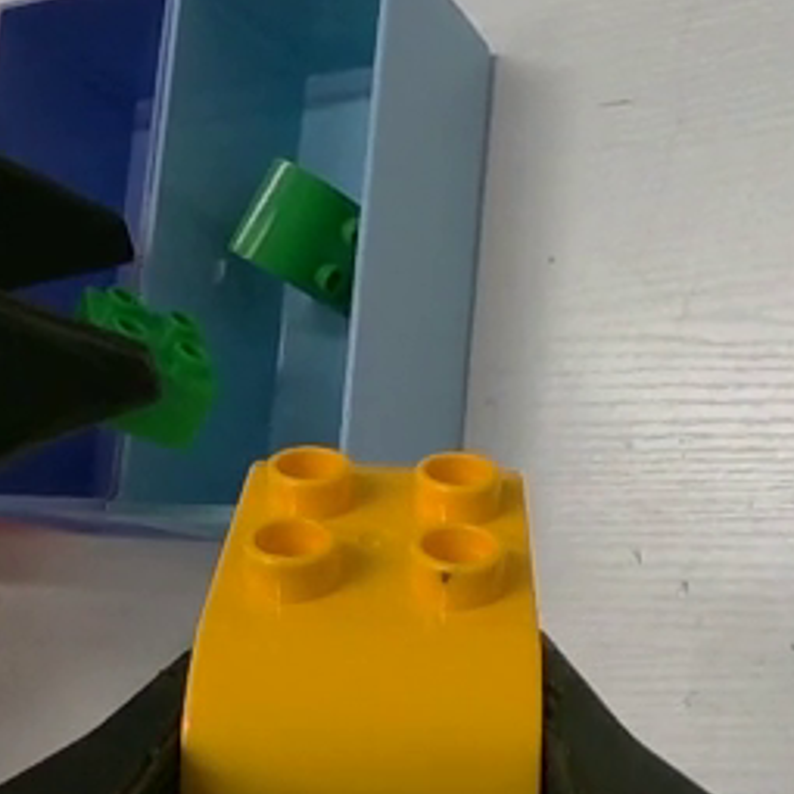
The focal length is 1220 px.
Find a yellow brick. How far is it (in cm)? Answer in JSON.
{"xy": [362, 683], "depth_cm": 11.0}
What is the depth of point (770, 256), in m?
0.346
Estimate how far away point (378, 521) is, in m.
0.131
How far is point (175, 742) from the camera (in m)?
0.108
